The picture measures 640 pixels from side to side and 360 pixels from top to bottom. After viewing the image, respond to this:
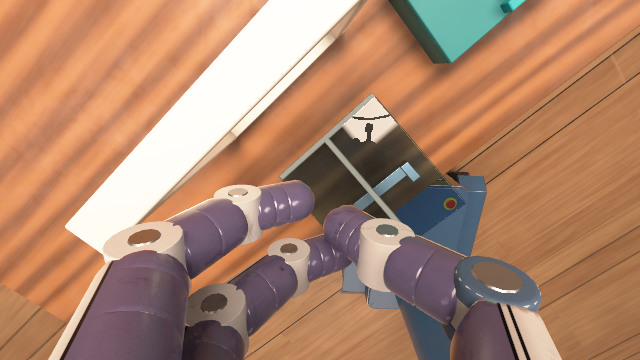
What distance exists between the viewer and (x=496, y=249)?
1.453m

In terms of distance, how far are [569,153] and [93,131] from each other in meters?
1.658

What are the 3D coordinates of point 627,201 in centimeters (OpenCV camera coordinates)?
(143.3, 10.0, 136.9)

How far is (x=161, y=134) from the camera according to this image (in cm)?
15.3

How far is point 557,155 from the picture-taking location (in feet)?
4.213

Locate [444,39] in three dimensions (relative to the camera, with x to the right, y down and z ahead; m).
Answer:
(0.148, -0.167, 0.348)

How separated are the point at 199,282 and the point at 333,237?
1.689 ft

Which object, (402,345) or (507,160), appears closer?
(507,160)

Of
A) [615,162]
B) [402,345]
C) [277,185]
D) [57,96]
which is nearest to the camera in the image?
[277,185]

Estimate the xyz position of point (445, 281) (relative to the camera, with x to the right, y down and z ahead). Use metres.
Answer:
(0.035, 0.028, 0.081)

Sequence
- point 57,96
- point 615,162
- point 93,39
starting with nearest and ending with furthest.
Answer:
point 93,39
point 57,96
point 615,162

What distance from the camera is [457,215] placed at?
1.081 m

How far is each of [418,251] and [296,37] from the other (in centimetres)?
10.9

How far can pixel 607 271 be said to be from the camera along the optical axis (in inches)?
59.49

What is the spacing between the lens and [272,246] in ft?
0.369

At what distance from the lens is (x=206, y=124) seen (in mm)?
152

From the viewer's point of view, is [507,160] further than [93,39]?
Yes

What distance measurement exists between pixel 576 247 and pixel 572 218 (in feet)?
0.581

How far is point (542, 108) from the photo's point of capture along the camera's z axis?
1.211m

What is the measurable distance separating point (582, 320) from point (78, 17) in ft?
7.809

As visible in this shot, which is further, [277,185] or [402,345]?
[402,345]

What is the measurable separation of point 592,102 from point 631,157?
0.345 m

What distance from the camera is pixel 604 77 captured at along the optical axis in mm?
1171
